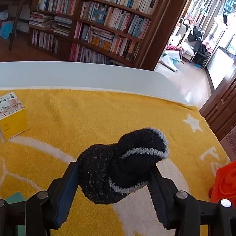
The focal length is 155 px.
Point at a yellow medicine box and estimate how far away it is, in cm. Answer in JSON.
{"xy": [10, 116], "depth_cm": 17.7}
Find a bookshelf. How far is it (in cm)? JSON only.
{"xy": [100, 21], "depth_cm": 129.5}
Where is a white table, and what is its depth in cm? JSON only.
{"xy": [60, 74], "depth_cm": 36.1}
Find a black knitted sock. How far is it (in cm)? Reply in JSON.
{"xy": [120, 169], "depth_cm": 10.6}
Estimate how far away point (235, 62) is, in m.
1.13
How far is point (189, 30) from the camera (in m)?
3.08
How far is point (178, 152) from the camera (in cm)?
27.4
